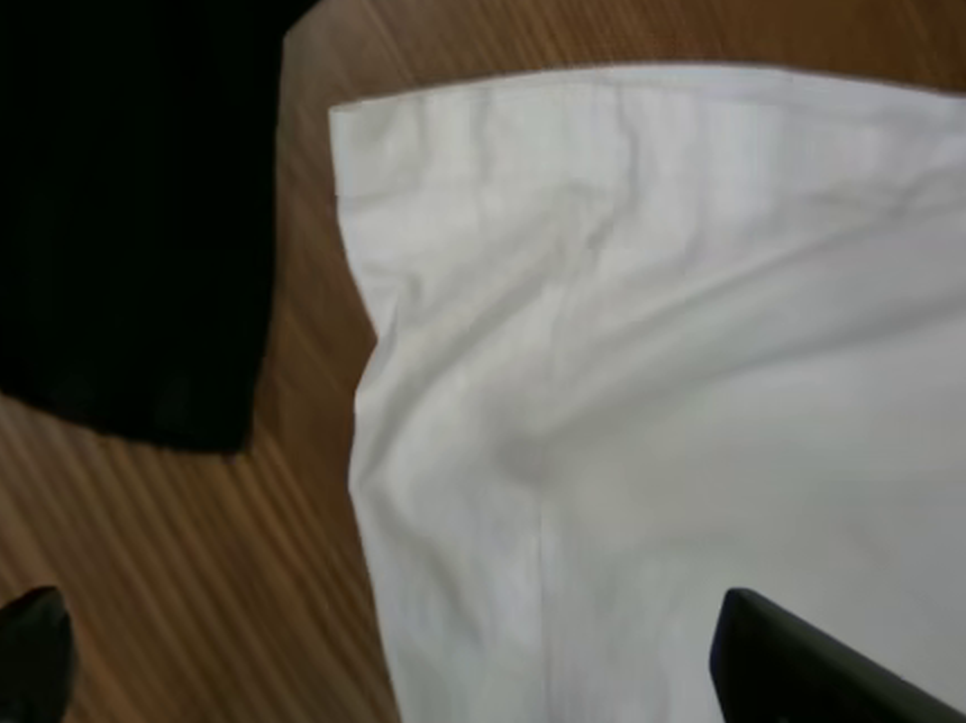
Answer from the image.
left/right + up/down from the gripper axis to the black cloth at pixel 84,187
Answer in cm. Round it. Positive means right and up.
(-8, 3)
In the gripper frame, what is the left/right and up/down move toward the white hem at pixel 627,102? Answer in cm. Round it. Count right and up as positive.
(7, 5)
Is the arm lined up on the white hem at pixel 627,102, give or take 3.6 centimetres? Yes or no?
No
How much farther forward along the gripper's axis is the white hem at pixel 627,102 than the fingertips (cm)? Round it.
16
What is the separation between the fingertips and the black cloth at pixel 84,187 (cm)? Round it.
14
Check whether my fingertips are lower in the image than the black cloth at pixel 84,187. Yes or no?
Yes
